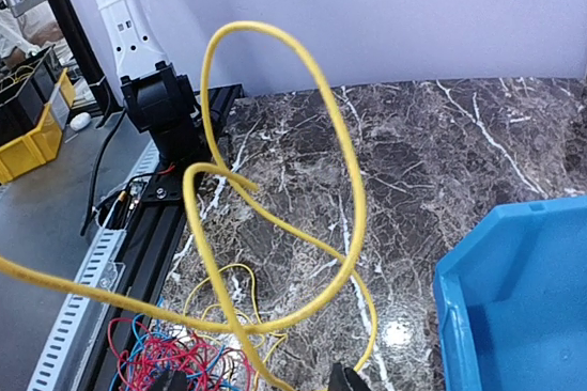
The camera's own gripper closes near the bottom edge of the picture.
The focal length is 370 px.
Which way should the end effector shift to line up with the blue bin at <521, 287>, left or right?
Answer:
Right
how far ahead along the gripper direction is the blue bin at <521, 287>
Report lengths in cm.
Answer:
About 12.6 cm
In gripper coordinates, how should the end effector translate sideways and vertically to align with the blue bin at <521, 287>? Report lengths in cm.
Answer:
Right: 21.7 cm and down: 8.2 cm
